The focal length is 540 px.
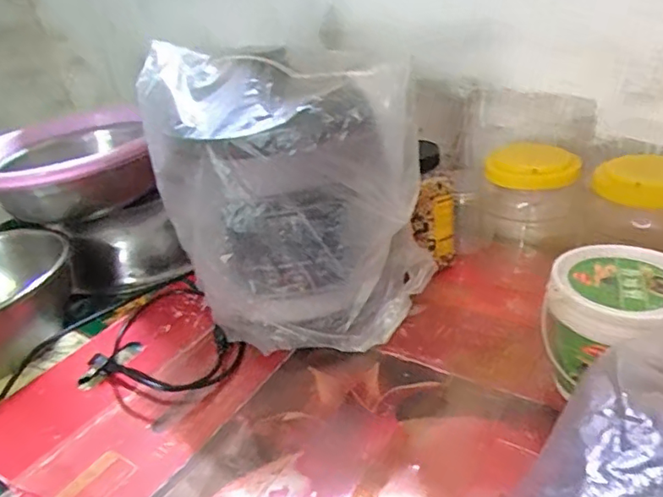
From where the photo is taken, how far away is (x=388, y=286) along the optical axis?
0.665 meters

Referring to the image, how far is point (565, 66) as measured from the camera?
0.712 m

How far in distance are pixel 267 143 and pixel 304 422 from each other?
0.954 feet

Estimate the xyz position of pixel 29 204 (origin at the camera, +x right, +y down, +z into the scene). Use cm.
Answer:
(-46.1, -6.8, 83.1)

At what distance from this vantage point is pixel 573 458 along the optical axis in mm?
329

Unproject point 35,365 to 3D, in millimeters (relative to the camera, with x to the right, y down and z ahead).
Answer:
(-374, 148, 688)

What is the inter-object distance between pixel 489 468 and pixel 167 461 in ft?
1.030

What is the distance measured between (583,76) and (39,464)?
2.538 ft

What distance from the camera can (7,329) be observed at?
0.720 m

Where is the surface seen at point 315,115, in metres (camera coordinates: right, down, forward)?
(-0.016, -0.133, 0.544)

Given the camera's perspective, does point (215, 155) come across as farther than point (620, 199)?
No

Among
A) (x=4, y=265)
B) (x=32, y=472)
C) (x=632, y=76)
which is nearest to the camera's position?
(x=32, y=472)

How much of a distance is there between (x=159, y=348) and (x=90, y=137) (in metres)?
0.518

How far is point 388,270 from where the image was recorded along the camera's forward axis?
669 millimetres

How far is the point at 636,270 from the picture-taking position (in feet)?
1.697

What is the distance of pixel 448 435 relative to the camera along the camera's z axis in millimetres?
524

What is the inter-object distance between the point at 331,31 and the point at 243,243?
0.514m

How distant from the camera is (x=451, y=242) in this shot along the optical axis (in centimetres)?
78.3

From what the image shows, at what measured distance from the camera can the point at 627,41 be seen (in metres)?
0.639

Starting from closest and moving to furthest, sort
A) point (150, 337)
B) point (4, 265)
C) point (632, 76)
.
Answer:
point (632, 76), point (150, 337), point (4, 265)

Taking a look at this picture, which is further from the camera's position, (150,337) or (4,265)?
(4,265)

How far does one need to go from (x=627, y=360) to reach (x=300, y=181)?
0.329 m

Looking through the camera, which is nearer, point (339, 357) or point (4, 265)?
point (339, 357)
